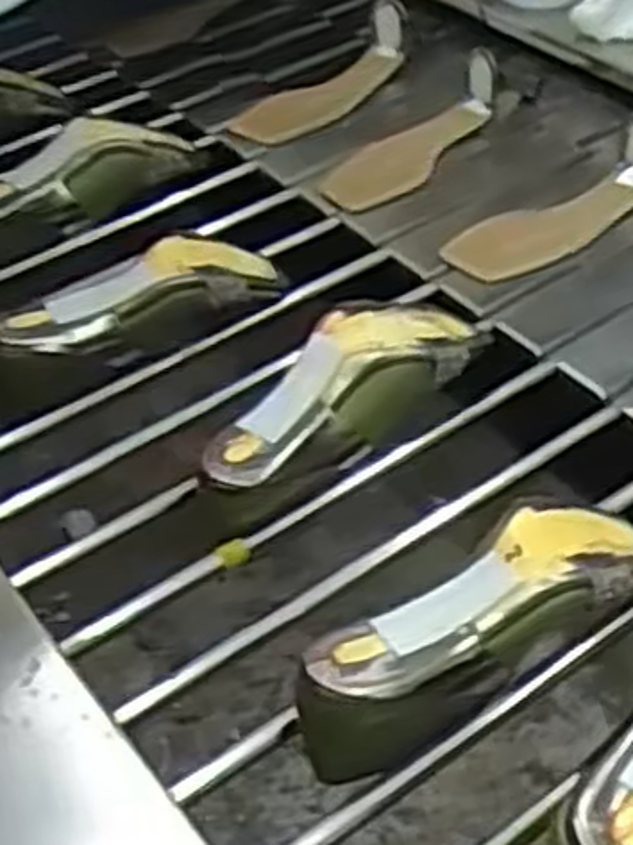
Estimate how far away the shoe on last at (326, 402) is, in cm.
79.1
